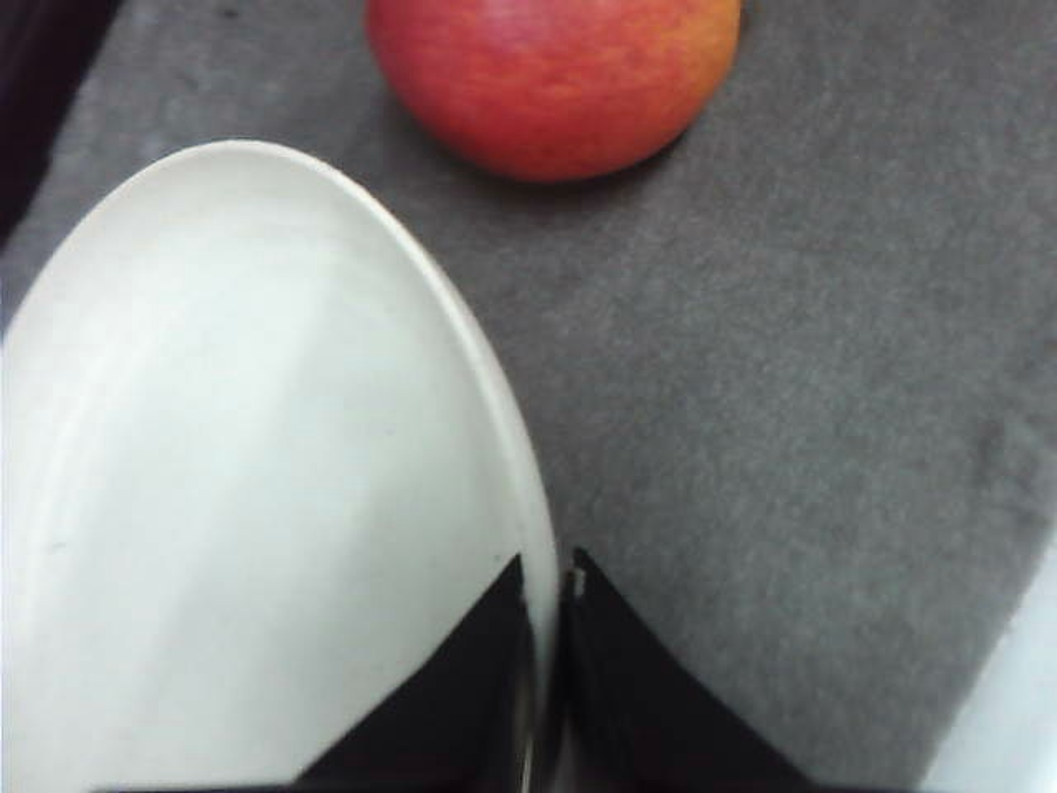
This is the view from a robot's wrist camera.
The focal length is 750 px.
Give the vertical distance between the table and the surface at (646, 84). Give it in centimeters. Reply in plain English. Relative to the table, the height of the surface at (646, 84) is 4.3 cm.
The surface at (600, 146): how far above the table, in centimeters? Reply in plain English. The surface at (600, 146) is 3.4 cm above the table.
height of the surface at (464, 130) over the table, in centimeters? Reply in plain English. Measured up from the table, the surface at (464, 130) is at 4.3 cm.
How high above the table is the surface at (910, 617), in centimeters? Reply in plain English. Measured up from the table, the surface at (910, 617) is at 0.0 cm.
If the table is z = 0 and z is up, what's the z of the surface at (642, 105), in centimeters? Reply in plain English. Relative to the table, the height of the surface at (642, 105) is 3.9 cm.
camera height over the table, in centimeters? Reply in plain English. The camera is 17.5 cm above the table.
